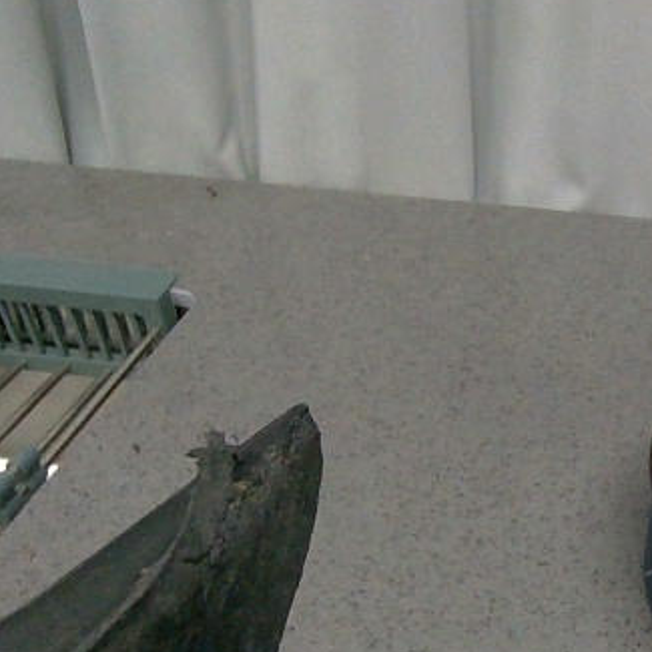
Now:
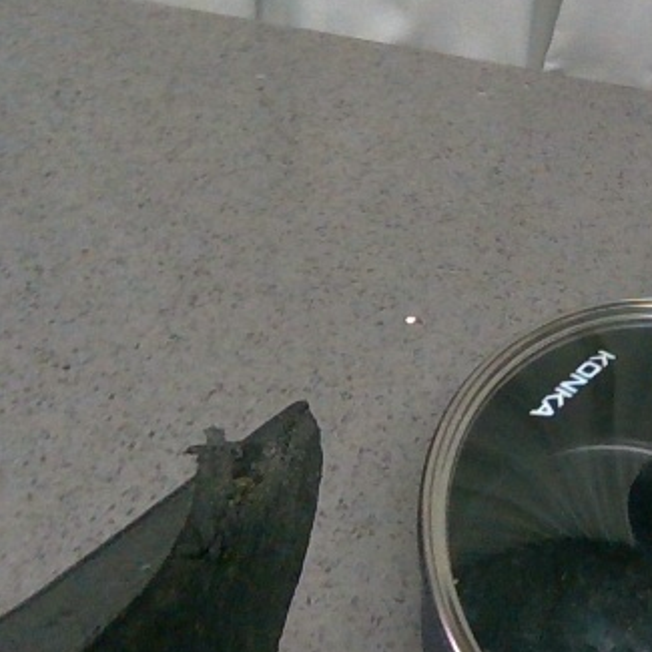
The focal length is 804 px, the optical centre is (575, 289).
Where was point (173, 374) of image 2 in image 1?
[458, 432]
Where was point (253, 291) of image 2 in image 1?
[501, 380]
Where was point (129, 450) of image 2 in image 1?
[438, 477]
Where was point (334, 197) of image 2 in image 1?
[546, 318]
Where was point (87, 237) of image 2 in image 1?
[388, 349]
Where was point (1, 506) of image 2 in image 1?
[367, 508]
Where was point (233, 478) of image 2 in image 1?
on the gripper
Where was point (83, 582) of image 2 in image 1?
on the gripper
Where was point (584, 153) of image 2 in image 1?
out of view
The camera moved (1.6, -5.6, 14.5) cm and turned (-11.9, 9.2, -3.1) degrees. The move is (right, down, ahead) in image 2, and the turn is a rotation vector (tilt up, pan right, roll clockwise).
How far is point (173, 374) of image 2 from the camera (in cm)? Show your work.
In image 1: (458, 432)
Lens distortion: small
Corrected for the turn = (458, 432) rotated by (11.9, -9.2, 3.1) degrees = (321, 255)
Disparity in x = 321 − 173 = 148 px
Pixels from centre = 321 − 575 = -254 px
Depth = (focal length × move right − pixels from centre × move ahead) / disparity = (804 × 1.6 − (-254) × 14.5) / 148 = (1286.4 − (-3683)) / 148 = 4969.4 / 148 = 33.6 cm
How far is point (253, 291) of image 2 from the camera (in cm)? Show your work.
In image 1: (501, 380)
Lens distortion: small
Corrected for the turn = (501, 380) rotated by (11.9, -9.2, 3.1) degrees = (367, 204)
Disparity in x = 367 − 253 = 114 px
Pixels from centre = 367 − 575 = -208 px
Depth = (focal length × move right − pixels from centre × move ahead) / disparity = (804 × 1.6 − (-208) × 14.5) / 114 = (1286.4 − (-3016)) / 114 = 4302.4 / 114 = 37.7 cm
